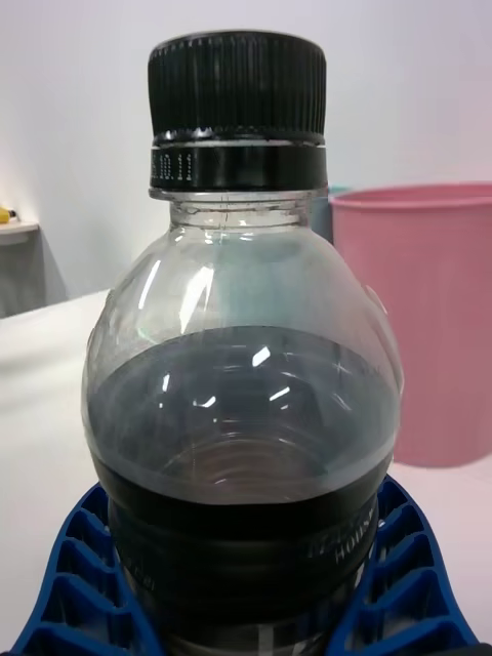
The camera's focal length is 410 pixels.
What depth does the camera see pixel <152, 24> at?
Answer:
66 centimetres
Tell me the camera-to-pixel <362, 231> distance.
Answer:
30 centimetres
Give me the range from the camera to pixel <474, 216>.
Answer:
26 centimetres
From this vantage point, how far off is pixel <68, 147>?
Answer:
108 centimetres
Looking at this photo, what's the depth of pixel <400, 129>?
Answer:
42 centimetres
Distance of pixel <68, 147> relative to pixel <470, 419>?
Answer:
115 centimetres
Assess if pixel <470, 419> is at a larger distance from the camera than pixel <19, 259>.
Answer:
no
